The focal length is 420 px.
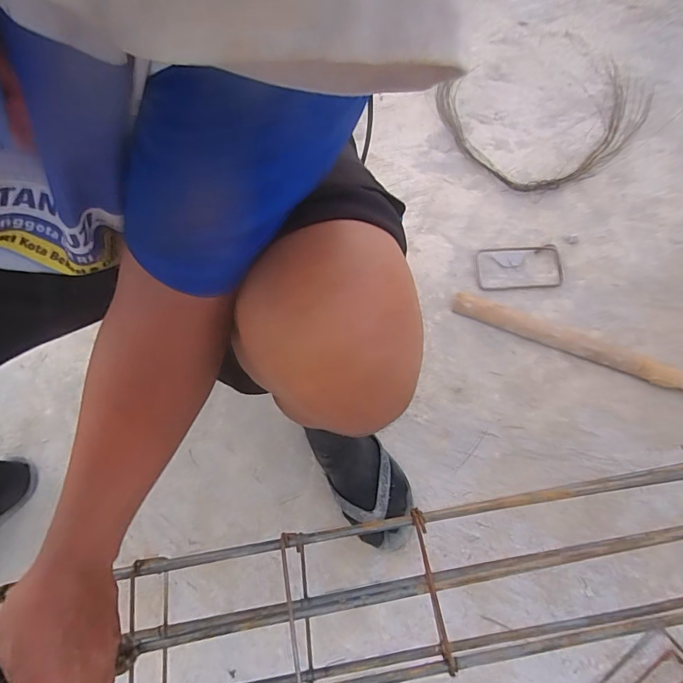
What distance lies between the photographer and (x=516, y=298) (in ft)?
2.759

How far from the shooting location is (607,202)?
0.912 meters

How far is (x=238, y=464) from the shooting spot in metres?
0.695

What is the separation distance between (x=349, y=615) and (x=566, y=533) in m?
0.355

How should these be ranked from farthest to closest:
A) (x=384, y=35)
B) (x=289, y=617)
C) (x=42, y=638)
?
(x=289, y=617) > (x=42, y=638) > (x=384, y=35)

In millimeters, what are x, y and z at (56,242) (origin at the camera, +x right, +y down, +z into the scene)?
(-203, -70, 303)

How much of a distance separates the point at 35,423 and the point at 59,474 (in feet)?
0.358

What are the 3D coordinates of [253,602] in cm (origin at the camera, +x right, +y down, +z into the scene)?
(-13.1, 38.8, 63.2)

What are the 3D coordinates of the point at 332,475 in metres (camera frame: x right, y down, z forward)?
(-0.014, 0.202, 0.638)

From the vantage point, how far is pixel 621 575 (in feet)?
2.058

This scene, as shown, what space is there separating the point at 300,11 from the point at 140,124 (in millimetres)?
133

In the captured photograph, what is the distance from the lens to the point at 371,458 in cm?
64.1

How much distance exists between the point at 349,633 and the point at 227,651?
0.177m

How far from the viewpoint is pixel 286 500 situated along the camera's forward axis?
0.679 meters

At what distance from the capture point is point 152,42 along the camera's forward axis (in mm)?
117

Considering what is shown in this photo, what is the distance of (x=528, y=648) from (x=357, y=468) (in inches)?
11.40

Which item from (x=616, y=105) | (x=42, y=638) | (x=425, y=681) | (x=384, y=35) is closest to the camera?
(x=384, y=35)

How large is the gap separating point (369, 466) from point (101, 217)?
0.489m

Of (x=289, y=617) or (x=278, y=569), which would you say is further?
(x=278, y=569)

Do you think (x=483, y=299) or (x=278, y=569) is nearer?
(x=278, y=569)

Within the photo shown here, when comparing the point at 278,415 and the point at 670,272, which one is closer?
the point at 278,415

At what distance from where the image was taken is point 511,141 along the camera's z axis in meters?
0.970

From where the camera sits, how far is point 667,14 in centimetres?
115.8
